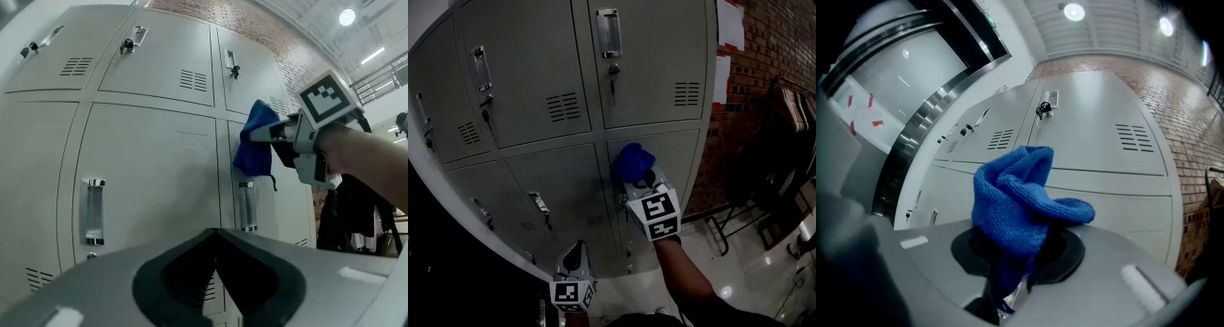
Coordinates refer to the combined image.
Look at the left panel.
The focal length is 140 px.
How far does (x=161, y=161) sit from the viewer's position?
256 millimetres

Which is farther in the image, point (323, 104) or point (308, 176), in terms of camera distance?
point (308, 176)

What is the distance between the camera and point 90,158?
0.22m

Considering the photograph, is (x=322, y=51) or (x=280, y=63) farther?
(x=322, y=51)

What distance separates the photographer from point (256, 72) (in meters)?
0.43

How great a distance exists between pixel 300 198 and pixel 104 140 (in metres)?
0.48

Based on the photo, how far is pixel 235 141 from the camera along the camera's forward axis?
1.041 ft

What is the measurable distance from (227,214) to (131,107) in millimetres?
285

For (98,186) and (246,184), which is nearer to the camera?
(98,186)

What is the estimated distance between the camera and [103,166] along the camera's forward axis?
8.70 inches

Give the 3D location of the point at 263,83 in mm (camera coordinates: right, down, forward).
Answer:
(200, -274, 419)

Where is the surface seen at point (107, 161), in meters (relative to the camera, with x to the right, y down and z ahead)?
(-0.168, -0.003, 0.225)

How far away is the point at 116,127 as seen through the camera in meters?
0.24

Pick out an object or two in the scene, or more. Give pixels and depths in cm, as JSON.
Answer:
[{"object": "cloth", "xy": [253, 158], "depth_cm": 26.6}]

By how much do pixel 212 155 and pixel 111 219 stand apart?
0.712 ft

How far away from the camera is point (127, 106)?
0.26m

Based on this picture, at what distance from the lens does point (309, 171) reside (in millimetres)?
180

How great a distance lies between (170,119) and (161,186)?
0.14 meters
